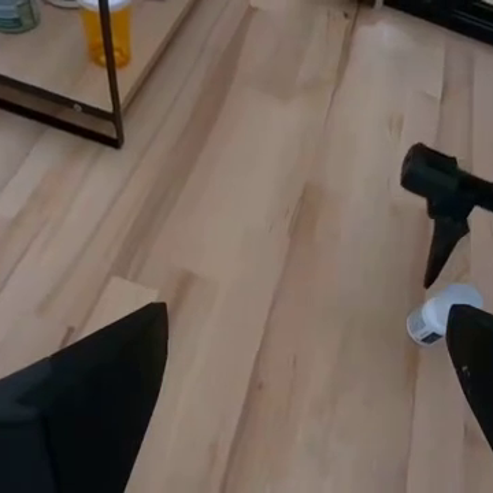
Does the small white bottle @ (x=426, y=321) lie closer than 60 cm to the tips of the claw? Answer: Yep
